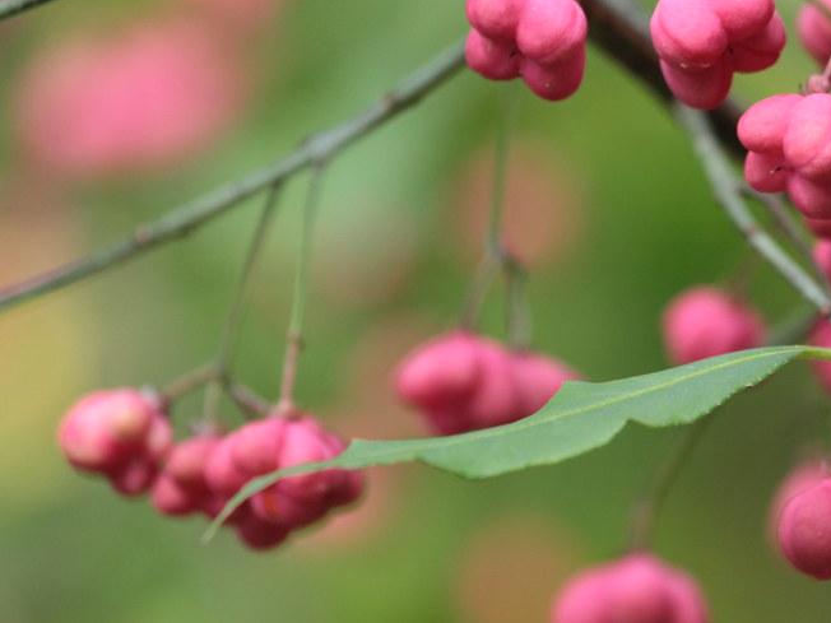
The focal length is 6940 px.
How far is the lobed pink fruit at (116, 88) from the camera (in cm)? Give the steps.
Edges: (17, 128), (240, 72)
True size ≈ 3.9 cm
Apparent size = √((240 − 17)² + (128 − 72)²) = 230 px
Depth = focal length × true size ÷ apparent size = 6940 × 3.9 ÷ 230 = 117.7 cm
